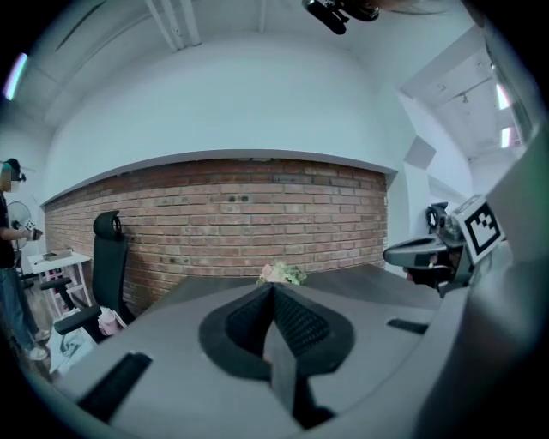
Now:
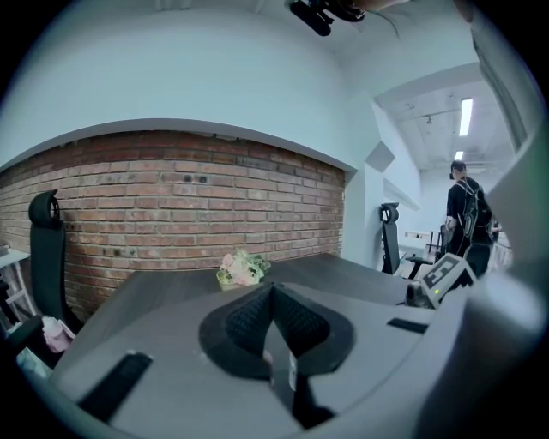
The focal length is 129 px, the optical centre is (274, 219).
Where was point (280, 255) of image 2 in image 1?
[319, 267]
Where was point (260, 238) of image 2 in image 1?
[298, 250]
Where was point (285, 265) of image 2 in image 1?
[322, 276]
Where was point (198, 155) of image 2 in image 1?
[239, 178]
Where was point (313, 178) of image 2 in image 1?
[350, 186]
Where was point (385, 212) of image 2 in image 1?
[433, 215]
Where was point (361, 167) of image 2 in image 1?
[401, 167]
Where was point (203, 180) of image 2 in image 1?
[245, 199]
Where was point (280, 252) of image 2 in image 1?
[319, 263]
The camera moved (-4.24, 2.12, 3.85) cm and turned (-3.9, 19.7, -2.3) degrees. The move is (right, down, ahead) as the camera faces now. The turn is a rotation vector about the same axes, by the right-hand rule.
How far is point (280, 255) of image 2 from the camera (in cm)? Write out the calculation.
In image 1: (319, 267)
Lens distortion: small
Without the rotation = (319, 267) rotated by (3.9, -19.7, 2.3) degrees = (271, 256)
Parallax in x = 271 - 280 = -9 px, too small to triangulate
Depth by eye ~ 77.8 cm
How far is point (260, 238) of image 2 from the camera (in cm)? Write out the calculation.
In image 1: (298, 250)
Lens distortion: small
Without the rotation = (298, 250) rotated by (3.9, -19.7, 2.3) degrees = (252, 241)
Parallax in x = 252 - 260 = -8 px, too small to triangulate
Depth by eye ~ 71.1 cm
